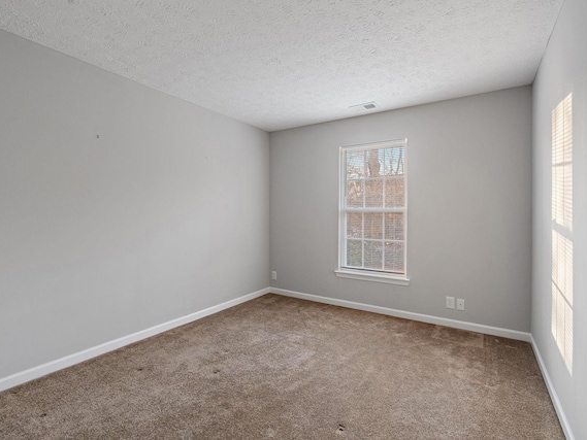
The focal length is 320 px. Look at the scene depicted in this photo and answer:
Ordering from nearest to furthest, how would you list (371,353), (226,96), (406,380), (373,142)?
1. (406,380)
2. (371,353)
3. (226,96)
4. (373,142)

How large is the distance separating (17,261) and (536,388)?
3.95m

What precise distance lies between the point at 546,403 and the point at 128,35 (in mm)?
3906

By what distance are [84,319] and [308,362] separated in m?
2.00

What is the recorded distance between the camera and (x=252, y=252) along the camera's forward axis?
4736 mm

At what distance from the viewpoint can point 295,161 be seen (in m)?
4.78

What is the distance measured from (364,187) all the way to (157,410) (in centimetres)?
335

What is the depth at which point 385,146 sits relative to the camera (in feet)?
13.5

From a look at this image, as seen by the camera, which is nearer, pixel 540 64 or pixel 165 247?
pixel 540 64

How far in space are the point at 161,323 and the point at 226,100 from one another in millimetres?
2585

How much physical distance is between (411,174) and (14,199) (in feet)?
12.6

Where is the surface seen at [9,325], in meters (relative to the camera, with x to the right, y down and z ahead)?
(-2.10, 0.78, 2.30)

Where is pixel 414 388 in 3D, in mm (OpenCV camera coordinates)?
(884, 1243, 2369)

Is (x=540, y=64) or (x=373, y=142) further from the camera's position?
(x=373, y=142)

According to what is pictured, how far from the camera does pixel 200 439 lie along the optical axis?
1.80 m

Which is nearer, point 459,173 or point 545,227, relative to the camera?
point 545,227

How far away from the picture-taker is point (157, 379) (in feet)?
8.03

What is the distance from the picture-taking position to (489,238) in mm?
3419

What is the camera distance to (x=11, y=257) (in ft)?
7.58

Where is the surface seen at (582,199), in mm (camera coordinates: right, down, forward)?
(1420, -102, 1609)

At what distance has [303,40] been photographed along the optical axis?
7.86ft

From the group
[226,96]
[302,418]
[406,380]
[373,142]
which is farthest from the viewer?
[373,142]

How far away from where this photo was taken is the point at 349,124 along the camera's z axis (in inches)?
170
